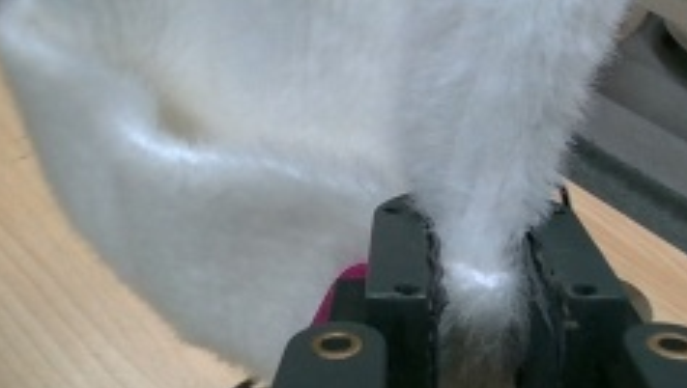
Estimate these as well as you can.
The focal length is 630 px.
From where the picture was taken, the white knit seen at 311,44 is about 13.6 centimetres away.
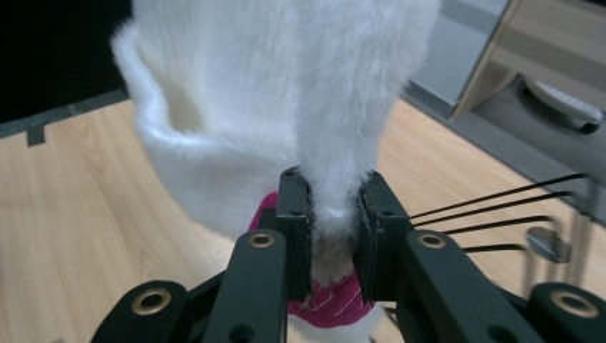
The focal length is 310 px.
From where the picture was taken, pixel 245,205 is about 16.2 centimetres away.
